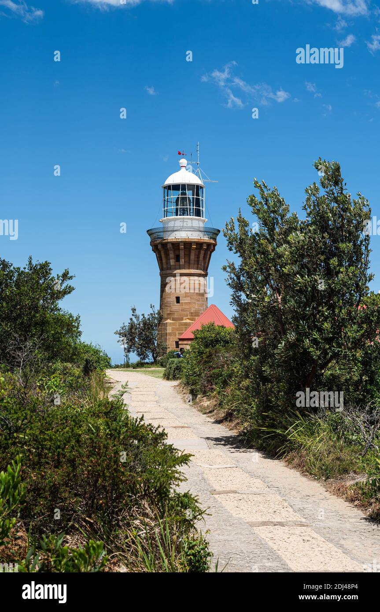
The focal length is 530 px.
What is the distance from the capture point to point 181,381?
25.2 metres

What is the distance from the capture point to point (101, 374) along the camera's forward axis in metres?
21.6

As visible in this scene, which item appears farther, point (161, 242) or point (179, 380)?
point (161, 242)

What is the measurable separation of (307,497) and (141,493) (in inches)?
130

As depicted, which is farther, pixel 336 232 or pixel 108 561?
pixel 336 232

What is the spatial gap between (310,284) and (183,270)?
33615mm

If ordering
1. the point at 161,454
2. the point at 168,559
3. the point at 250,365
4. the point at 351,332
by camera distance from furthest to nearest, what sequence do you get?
1. the point at 250,365
2. the point at 351,332
3. the point at 161,454
4. the point at 168,559

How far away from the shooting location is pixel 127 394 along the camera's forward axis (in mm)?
22016

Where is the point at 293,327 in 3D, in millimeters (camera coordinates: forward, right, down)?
(10812, 2091, 433)

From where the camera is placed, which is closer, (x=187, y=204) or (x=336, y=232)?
(x=336, y=232)

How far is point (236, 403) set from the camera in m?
14.8

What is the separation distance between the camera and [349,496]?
7762mm

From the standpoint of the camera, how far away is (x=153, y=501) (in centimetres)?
569

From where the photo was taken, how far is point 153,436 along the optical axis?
21.1 feet

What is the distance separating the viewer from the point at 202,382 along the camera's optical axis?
786 inches

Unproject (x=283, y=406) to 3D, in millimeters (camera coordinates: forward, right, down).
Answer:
(11266, 1974, 2118)

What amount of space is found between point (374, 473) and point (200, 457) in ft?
13.8

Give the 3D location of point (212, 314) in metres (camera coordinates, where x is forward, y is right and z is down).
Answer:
(38.03, 1.60, 0.61)

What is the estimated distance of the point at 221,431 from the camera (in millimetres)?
14070

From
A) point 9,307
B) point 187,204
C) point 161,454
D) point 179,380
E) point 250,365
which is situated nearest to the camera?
point 161,454

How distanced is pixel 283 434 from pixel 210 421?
5.00 metres

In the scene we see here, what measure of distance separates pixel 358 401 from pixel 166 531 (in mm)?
6596
